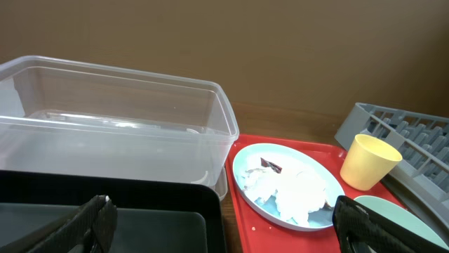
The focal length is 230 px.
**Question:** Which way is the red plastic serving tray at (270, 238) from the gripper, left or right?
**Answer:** right

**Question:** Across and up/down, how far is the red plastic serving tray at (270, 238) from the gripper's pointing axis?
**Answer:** right 58 mm, then down 181 mm

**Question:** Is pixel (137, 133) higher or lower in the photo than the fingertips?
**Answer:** higher

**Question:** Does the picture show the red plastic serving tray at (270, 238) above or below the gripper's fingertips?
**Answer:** below

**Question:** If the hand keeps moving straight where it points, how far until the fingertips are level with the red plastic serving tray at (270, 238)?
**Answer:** approximately 125 mm

